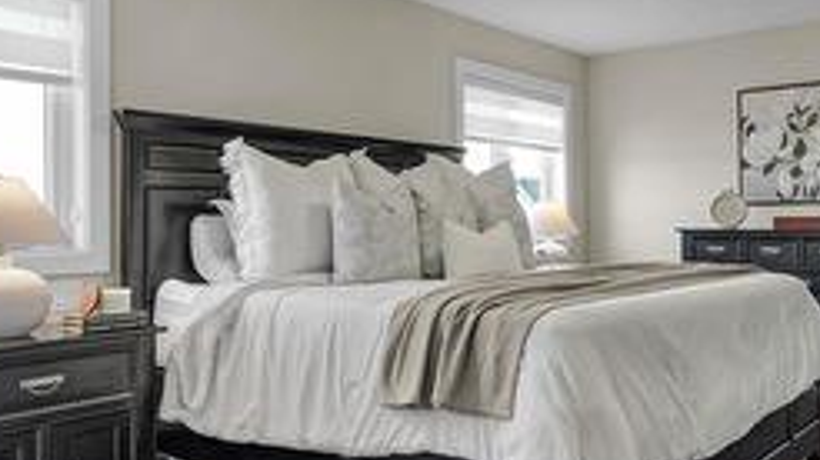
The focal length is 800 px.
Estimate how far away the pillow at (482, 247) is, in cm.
341.8
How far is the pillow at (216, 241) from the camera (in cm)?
341.6
